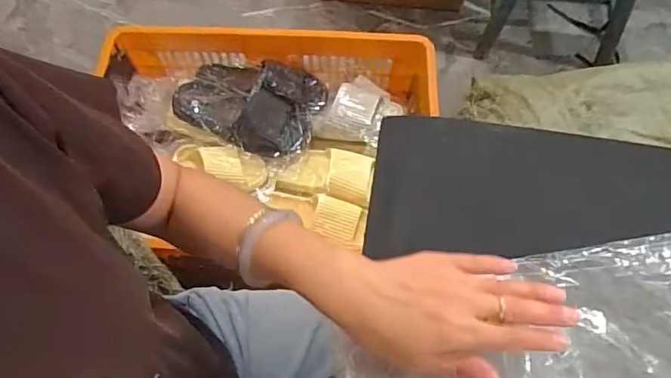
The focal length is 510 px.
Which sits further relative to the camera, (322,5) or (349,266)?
(322,5)

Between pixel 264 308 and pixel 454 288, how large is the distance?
0.383 metres

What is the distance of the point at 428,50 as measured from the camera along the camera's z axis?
3.471ft

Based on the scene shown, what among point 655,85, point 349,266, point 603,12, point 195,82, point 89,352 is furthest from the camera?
point 603,12

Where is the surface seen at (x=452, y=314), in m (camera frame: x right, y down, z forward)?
(0.077, 0.082, 0.333)

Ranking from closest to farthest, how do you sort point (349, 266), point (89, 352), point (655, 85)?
point (89, 352)
point (349, 266)
point (655, 85)

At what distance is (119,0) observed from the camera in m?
1.681

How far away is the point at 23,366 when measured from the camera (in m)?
0.241

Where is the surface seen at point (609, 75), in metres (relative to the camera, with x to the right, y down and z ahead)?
(0.512, -0.213, 0.949)

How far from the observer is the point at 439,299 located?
337 millimetres

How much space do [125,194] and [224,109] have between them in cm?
67.2

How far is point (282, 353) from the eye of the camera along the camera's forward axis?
64.7 cm

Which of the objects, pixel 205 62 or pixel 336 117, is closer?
pixel 336 117

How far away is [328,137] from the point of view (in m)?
1.027

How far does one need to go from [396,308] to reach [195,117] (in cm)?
76.6

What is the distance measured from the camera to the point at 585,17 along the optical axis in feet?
5.432

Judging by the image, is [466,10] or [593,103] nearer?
[593,103]

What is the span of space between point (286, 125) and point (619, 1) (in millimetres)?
1154

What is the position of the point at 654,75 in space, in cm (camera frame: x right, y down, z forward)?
(58.5, -20.8, 93.1)

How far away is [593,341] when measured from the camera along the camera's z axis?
15.48 inches

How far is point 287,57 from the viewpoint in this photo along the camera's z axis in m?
1.089

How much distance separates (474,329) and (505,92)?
2.528ft

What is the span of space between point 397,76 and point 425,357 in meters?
0.873
